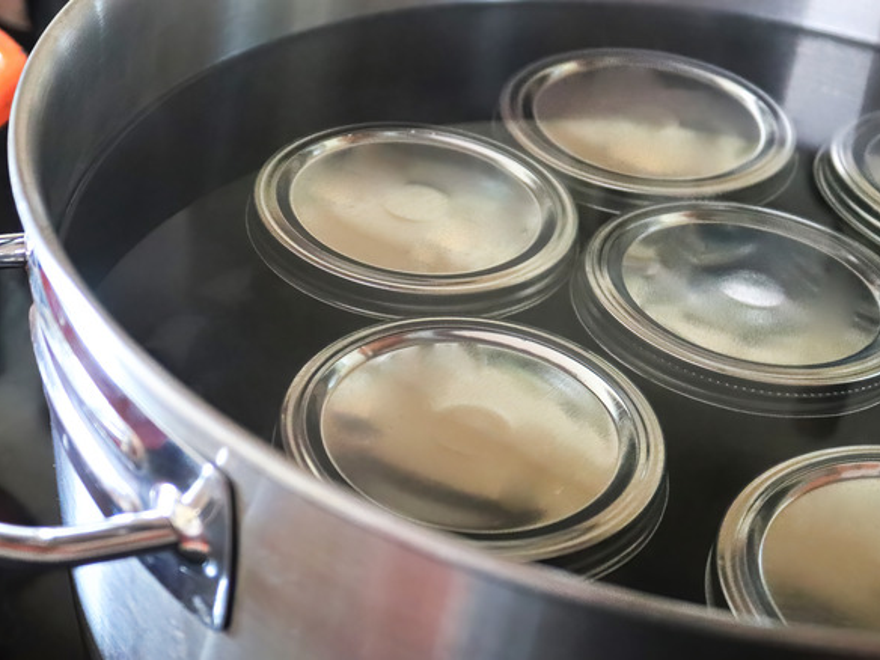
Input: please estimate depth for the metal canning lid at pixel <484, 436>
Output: 32.2 cm.
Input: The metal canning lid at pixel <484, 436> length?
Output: 7.2 cm.
